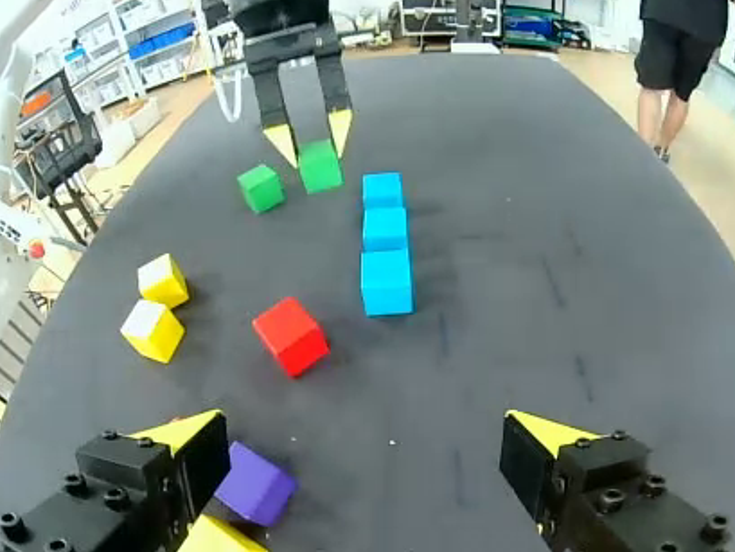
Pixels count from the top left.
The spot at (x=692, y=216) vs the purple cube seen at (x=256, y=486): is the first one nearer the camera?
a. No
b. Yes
a
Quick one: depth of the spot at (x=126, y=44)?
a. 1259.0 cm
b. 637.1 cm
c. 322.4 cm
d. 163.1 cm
c
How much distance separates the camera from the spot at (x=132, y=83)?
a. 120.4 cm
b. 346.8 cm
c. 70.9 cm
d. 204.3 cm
b
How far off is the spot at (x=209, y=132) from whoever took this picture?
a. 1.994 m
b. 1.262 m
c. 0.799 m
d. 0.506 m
d
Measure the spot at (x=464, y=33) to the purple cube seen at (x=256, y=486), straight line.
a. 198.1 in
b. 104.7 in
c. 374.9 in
b
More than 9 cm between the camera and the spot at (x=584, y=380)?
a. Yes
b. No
a
